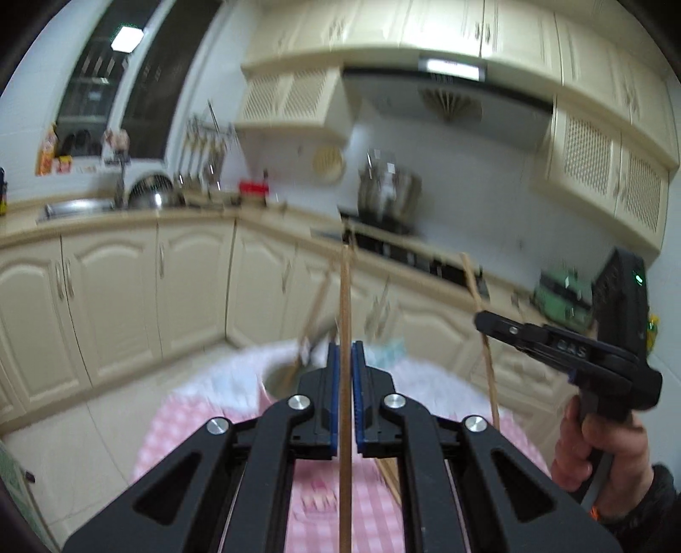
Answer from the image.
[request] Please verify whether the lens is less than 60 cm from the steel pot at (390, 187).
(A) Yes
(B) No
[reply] B
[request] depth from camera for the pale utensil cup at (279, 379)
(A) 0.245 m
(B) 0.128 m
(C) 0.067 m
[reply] A
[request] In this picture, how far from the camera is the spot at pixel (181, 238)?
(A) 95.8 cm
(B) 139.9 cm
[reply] A
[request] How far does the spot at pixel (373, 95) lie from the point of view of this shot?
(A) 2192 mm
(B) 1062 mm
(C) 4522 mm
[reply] B
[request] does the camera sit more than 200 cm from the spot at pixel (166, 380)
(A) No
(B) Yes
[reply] A
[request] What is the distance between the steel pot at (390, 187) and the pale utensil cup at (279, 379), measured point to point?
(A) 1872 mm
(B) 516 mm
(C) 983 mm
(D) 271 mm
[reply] C
